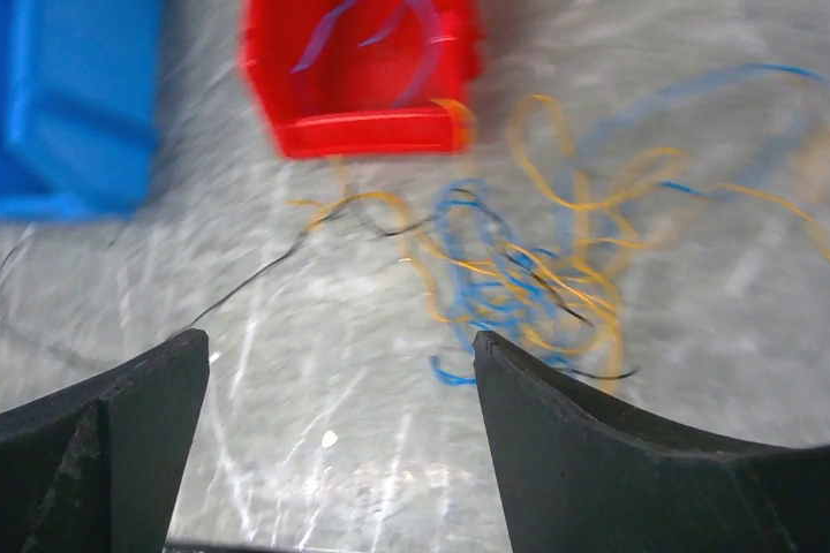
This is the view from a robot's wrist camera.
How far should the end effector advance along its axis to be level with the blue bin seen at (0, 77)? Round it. Approx. 31 cm.
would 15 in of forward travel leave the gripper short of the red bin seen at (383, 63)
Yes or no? No.
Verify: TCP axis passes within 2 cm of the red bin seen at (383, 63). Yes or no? No.
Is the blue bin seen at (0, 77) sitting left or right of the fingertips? Left.
